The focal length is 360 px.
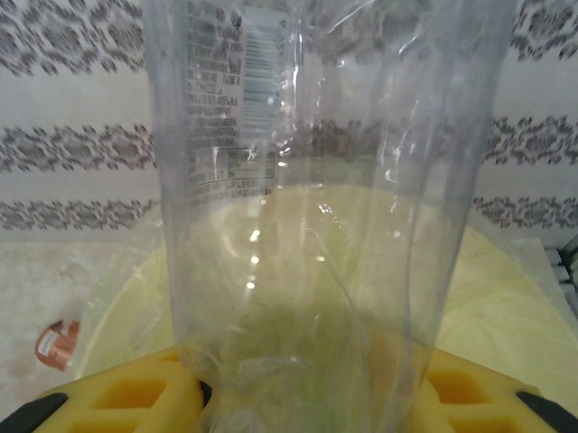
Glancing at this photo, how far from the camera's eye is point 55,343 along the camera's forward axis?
17.00 inches

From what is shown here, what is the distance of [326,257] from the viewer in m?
0.338

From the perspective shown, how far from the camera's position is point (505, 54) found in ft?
1.028

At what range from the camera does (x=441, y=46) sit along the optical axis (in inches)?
16.78

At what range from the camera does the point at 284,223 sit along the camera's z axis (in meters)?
0.347

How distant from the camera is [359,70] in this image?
1.343 feet

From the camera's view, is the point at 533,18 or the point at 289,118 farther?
the point at 289,118

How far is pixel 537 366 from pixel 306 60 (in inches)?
13.64

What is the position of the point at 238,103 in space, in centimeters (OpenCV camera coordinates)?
(-5.5, -12.9, 39.0)

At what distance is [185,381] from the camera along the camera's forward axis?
6.8 cm

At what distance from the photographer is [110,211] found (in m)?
0.526

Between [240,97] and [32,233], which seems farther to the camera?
[32,233]

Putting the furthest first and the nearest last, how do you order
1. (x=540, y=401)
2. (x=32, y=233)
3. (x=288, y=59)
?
(x=32, y=233), (x=288, y=59), (x=540, y=401)

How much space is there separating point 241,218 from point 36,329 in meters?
0.394

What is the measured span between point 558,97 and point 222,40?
34.8 cm

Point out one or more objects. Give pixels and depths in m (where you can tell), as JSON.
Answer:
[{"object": "clear plastic bottle", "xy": [316, 180]}, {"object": "bin", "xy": [515, 299], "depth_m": 0.207}]

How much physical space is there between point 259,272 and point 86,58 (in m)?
0.259

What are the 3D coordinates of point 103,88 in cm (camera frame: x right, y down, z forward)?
(-18.9, -13.4, 35.7)
